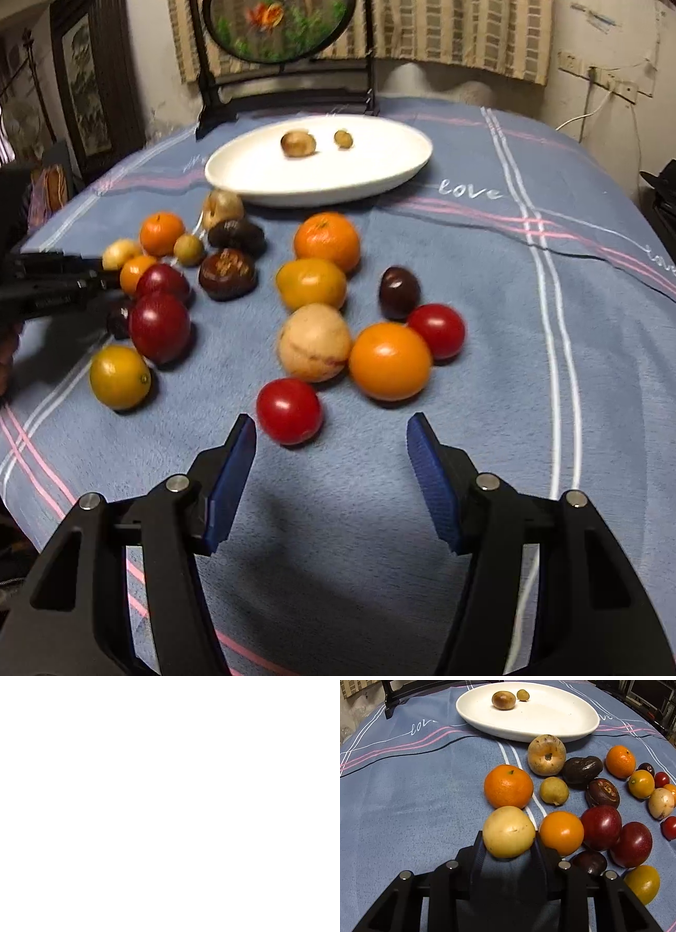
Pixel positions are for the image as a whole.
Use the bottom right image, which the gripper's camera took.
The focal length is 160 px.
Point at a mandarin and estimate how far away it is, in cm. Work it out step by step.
Pixel: (508, 786)
Edges: (483, 786), (533, 786)
Span in the image = 533 − 483 = 50 px
True span ≈ 4.3 cm
Distance = focal length × true span / span in the image = 160 × 4.3 / 50 = 13.8 cm
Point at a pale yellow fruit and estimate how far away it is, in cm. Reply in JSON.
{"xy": [509, 831], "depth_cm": 9.9}
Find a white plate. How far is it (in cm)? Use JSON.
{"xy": [560, 715], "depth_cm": 26.8}
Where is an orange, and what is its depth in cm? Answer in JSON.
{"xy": [561, 833], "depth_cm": 10.4}
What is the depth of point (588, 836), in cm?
10.8
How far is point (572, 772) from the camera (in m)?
0.154
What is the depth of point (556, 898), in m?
0.063
